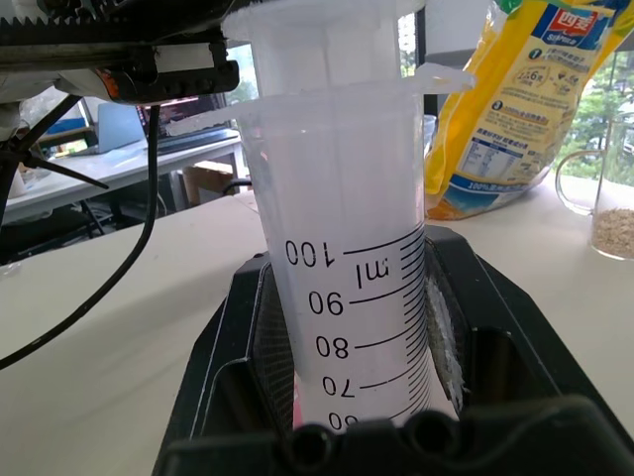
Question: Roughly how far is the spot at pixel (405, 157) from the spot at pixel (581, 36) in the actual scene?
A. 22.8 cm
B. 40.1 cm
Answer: B.

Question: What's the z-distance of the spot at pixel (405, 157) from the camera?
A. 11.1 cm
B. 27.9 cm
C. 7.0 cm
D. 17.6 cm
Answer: C.

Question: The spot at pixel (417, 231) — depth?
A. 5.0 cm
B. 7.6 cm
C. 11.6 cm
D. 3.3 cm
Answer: B.

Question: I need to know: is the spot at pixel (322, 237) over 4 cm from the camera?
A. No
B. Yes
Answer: B.

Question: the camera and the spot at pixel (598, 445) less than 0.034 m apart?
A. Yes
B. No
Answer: B.

